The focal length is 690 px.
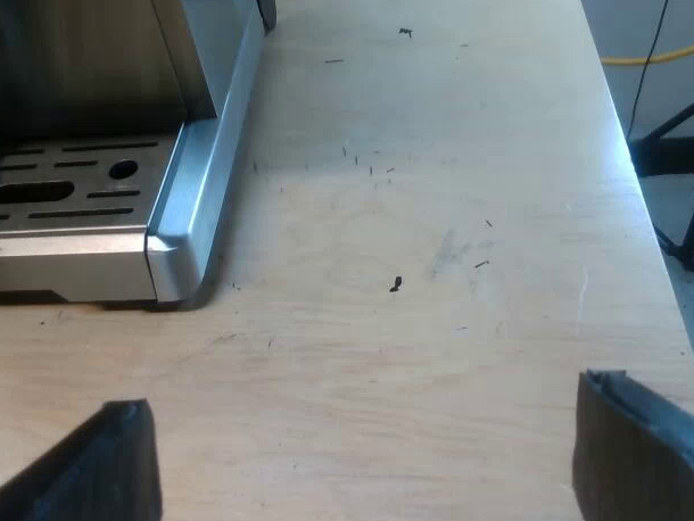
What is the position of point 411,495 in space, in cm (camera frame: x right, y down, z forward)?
(3.2, 11.6, 34.0)

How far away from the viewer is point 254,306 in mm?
435

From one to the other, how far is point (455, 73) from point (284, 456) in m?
0.360

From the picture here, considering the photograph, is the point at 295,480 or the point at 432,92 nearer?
the point at 295,480

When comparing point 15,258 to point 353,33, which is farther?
point 353,33

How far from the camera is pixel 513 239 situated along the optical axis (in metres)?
0.448

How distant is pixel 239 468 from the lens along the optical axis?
361mm

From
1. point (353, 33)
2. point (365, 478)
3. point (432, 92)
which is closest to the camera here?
point (365, 478)

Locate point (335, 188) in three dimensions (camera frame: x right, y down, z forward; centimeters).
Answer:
(-0.9, -5.2, 50.2)

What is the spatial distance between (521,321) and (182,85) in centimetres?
26.8

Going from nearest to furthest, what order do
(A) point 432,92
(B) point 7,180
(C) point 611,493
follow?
(C) point 611,493 → (B) point 7,180 → (A) point 432,92

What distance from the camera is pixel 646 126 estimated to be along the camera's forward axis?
123.2 cm

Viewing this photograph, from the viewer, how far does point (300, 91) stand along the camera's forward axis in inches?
23.18

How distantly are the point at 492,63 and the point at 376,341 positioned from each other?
0.296m

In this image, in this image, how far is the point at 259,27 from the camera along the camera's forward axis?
0.617 metres

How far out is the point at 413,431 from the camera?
0.364 m

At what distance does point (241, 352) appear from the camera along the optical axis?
16.21 inches

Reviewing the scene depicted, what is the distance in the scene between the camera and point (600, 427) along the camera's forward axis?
100 mm

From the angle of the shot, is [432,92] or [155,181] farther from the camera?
[432,92]

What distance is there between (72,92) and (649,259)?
1.273ft

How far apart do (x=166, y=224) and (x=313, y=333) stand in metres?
0.108

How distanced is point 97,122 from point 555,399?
0.350 metres

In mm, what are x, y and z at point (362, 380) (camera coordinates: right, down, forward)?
(9, 68, 389)
